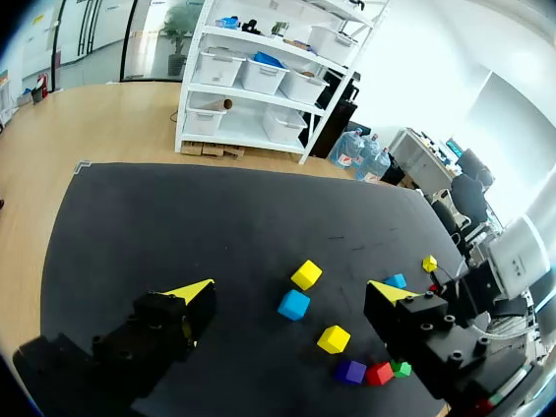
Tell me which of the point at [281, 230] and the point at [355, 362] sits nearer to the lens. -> point at [355, 362]
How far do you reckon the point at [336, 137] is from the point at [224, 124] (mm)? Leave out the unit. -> 1104
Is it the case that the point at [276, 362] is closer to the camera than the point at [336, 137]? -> yes
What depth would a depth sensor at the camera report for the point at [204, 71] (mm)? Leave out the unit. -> 1061
